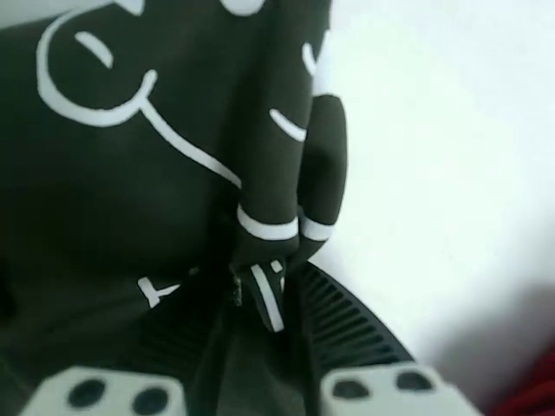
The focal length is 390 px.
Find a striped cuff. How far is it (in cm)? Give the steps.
Pixel: (264, 226)
Edge pixels: (237, 219), (297, 232)
Size in pixels = sqrt((297 - 237)^2 + (232 - 219)^2) = 61 px
True size ≈ 1.7 cm
Depth = focal length * true size / size in pixels = 390 * 1.7 / 61 = 10.9 cm
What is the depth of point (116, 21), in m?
0.096
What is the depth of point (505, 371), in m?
0.140
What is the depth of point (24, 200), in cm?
11.1
